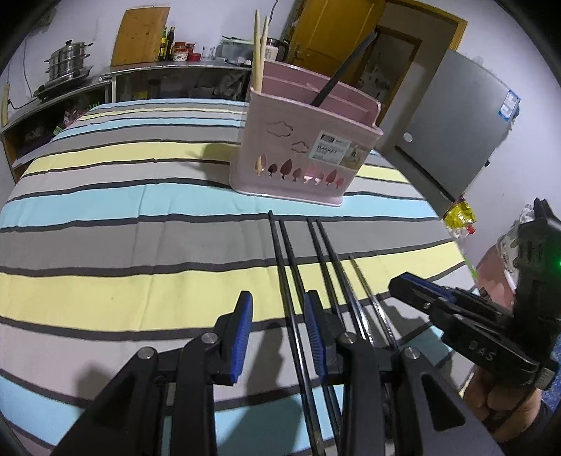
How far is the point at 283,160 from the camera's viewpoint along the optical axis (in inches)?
8.22

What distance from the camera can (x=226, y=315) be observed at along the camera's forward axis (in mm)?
97

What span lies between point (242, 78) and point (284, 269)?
1.695m

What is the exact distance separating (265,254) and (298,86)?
6.91 inches

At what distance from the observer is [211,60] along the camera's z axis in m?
1.045

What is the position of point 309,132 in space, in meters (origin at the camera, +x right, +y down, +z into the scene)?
(0.030, -0.103, 0.185)

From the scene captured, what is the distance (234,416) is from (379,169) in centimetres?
45.3

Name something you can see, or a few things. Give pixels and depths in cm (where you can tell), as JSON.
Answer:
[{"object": "fridge", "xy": [459, 130]}, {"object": "black chopstick", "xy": [282, 270], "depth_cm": 18.0}]

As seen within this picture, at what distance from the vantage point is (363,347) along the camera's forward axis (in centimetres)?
7.1

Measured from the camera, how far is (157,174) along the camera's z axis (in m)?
0.207

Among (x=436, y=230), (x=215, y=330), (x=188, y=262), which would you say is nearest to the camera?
(x=215, y=330)

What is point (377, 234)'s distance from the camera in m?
0.252

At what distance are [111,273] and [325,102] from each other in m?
0.263

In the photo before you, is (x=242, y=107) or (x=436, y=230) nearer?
(x=436, y=230)

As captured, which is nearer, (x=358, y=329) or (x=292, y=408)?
(x=292, y=408)

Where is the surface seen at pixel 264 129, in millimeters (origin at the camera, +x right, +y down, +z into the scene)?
(-12, -102, 180)

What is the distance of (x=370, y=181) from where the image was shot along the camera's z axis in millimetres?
342

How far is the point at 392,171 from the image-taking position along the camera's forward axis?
0.413 m
